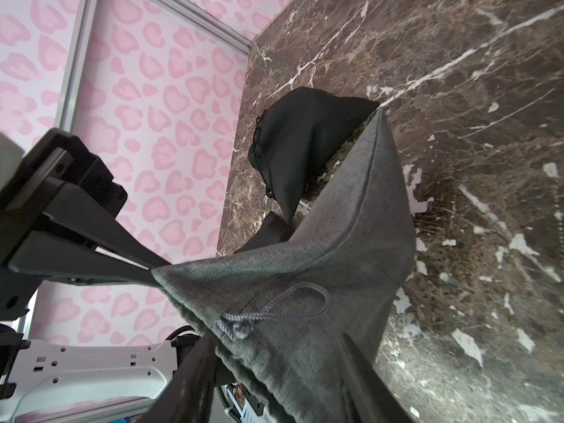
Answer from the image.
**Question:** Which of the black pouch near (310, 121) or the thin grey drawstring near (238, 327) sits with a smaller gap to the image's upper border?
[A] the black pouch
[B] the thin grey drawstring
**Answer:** A

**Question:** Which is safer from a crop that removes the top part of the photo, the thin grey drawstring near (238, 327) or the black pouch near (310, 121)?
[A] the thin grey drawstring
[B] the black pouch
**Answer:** A

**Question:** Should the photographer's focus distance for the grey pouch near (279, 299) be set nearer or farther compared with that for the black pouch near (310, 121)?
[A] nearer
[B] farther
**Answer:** A

